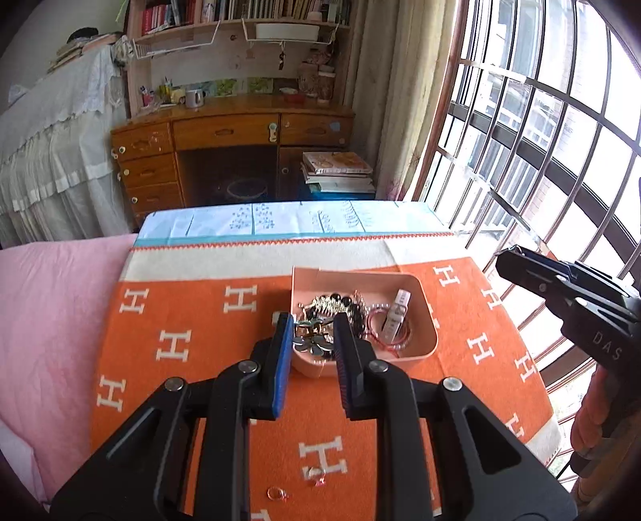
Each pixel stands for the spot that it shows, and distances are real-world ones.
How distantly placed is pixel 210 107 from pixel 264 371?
49.30 inches

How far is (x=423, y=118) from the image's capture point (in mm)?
616

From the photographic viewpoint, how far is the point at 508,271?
122 millimetres

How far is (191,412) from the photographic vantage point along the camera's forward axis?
2.30 inches

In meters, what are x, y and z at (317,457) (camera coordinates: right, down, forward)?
(0.003, 0.216, 0.191)

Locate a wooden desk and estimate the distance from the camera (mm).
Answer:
[232,132], 966 mm

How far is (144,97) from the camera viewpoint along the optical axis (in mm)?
957

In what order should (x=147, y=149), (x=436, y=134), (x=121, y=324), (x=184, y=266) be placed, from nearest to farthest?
(x=121, y=324), (x=184, y=266), (x=436, y=134), (x=147, y=149)

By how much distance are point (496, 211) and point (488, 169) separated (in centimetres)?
14.3

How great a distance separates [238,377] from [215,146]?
1140mm

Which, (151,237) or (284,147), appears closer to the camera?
(151,237)

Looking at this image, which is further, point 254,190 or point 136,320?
point 254,190

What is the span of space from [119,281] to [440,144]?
1108 mm

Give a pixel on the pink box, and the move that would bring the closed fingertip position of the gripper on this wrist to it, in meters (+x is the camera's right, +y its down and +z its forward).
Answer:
[428, 321], offset (0.146, 0.055, 0.154)

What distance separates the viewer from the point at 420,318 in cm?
30.0

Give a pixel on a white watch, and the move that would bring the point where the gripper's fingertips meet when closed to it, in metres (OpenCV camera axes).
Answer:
(398, 315), offset (0.097, 0.039, 0.137)

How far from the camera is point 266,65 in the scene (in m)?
1.171

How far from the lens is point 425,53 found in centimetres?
48.2

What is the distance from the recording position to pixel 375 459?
18.9 cm

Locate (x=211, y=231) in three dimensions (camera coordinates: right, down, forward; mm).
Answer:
(-190, -37, 427)
